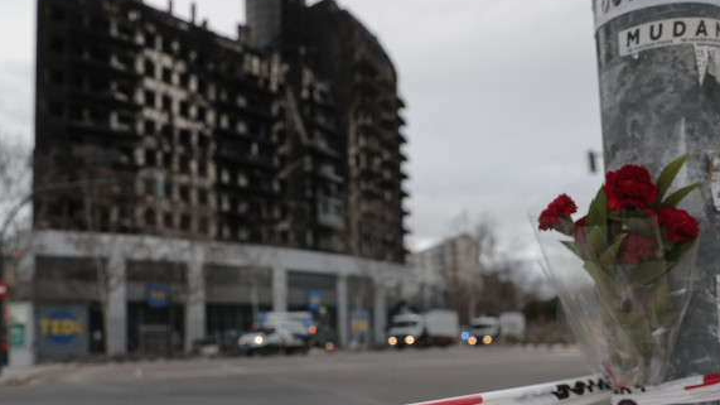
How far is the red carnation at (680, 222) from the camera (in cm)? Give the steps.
Opposite edges: (658, 224), (699, 224)
Real size ≈ 10.1 cm
Apparent size = 699 − 658 = 41 px
Focal length ≈ 720 px
Distance from the camera = focal length × real size ÷ apparent size = 720 × 10.1 ÷ 41 = 177.4 cm
